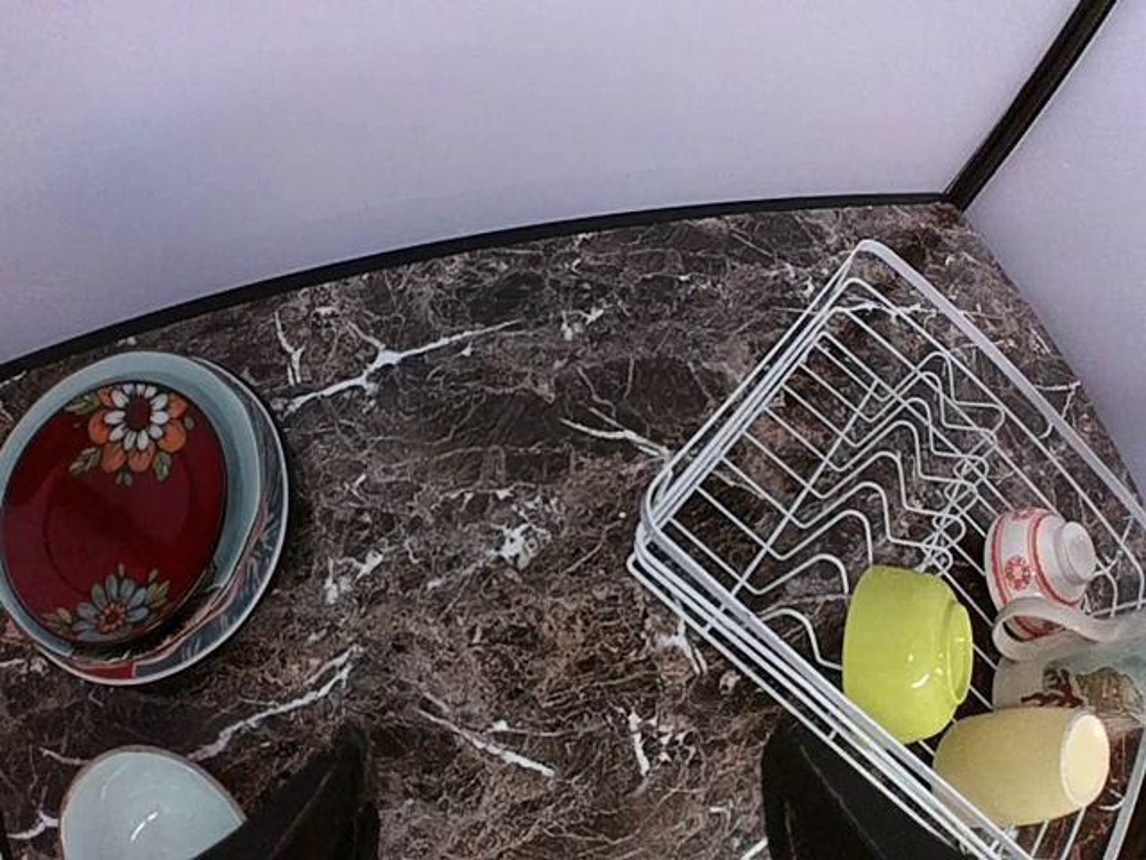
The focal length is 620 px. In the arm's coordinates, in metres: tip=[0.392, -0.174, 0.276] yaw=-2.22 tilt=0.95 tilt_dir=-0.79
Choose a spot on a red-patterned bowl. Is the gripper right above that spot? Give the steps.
Red-patterned bowl: pixel (113, 509)
Where the gripper would land: (488, 755)
Offset right in the image ≈ -0.225 m
Offset up in the image ≈ 0.109 m
Image right, in the arm's axes = (cos(yaw), sin(yaw)) = (cos(-2.22), sin(-2.22)) = (-0.605, -0.797)
Image up, in the arm's axes = (-sin(yaw), cos(yaw)) = (0.797, -0.605)
Move = offset right × image right + offset up × image up = -0.225 × (-0.605, -0.797) + 0.109 × (0.797, -0.605) = (0.223, 0.113) m
Target = tip + move = (0.392, -0.174) + (0.223, 0.113) = (0.615, -0.061) m
Length of the move = √(0.223² + 0.113²) = 0.250 m
Lined up (within 0.02 m)? 0.250 ≥ 0.02, so no
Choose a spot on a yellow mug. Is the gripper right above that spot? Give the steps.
Yellow mug: pixel (1028, 765)
Where the gripper would land: (488, 755)
Offset right in the image ≈ 0.293 m
Offset up in the image ≈ -0.045 m
Image right, in the arm's axes = (cos(yaw), sin(yaw)) = (cos(-2.22), sin(-2.22)) = (-0.605, -0.797)
Image up, in the arm's axes = (-sin(yaw), cos(yaw)) = (0.797, -0.605)
Move = offset right × image right + offset up × image up = 0.293 × (-0.605, -0.797) + (-0.045) × (0.797, -0.605) = (-0.213, -0.206) m
Target = tip + move = (0.392, -0.174) + (-0.213, -0.206) = (0.179, -0.380) m
Length of the move = √((-0.213)² + (-0.206)²) = 0.296 m
Lined up (within 0.02 m)? 0.296 ≥ 0.02, so no
